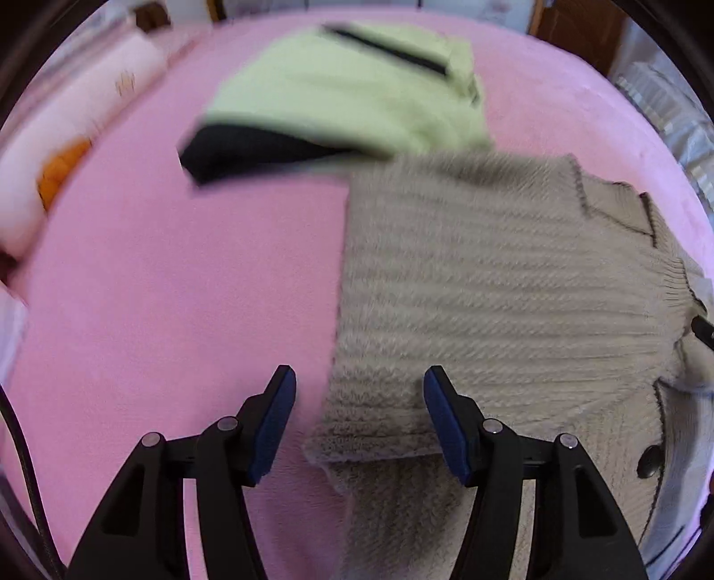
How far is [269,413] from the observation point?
80 mm

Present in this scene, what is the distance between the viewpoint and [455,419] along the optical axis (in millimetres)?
75

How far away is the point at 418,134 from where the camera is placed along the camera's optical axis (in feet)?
0.516

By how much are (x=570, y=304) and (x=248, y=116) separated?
0.795 ft

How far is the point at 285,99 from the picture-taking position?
163mm

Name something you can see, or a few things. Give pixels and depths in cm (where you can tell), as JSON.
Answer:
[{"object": "pink bed", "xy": [156, 290], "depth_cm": 14.2}, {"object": "dark button", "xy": [650, 459]}, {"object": "large beige knit cardigan", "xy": [491, 290], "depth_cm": 12.6}]

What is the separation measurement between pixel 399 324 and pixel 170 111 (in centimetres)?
46.4

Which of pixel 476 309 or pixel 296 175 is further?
pixel 296 175

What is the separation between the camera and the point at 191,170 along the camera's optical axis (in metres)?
0.168

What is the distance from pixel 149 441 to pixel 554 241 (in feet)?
0.716

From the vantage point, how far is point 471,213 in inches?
5.67

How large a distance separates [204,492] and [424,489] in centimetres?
9.0

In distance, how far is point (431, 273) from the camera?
130 mm

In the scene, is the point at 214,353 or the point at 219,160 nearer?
the point at 214,353

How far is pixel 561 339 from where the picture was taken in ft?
0.378

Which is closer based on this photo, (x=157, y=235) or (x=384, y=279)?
(x=384, y=279)

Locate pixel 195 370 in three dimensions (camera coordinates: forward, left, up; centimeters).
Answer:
(12.3, 8.4, -3.6)

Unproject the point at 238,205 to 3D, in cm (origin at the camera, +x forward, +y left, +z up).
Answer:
(16.2, 7.9, 6.4)
